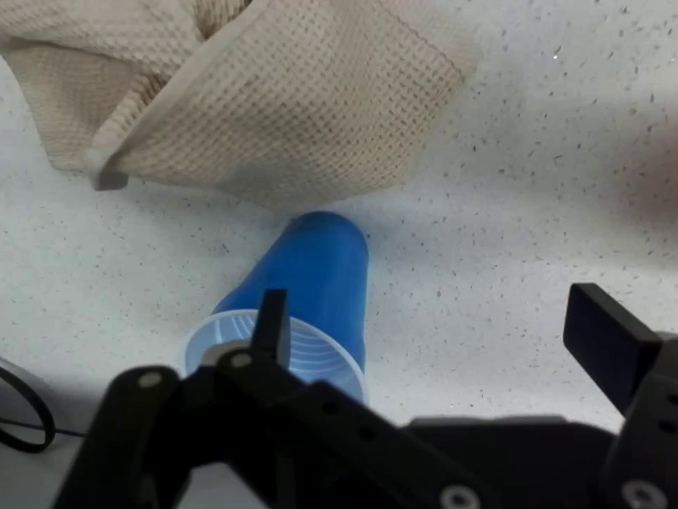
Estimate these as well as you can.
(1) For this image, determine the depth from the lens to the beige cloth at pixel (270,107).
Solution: 20.4 centimetres
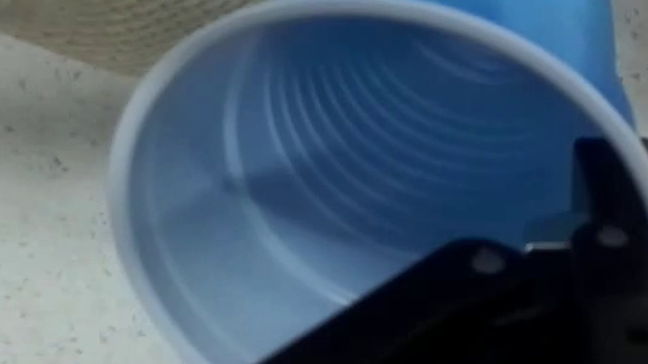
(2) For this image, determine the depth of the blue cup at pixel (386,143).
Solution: 20.9 centimetres
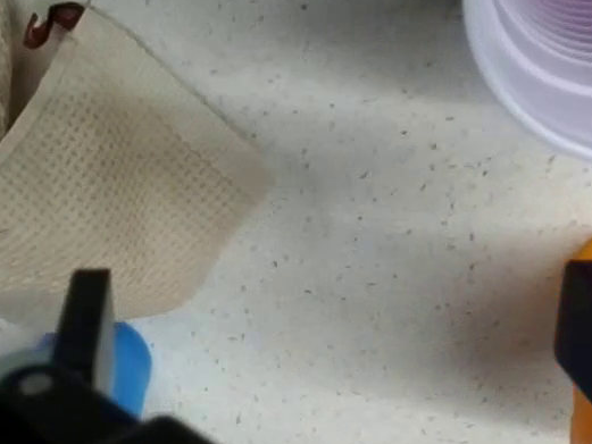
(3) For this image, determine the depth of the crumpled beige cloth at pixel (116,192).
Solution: 32.6 centimetres
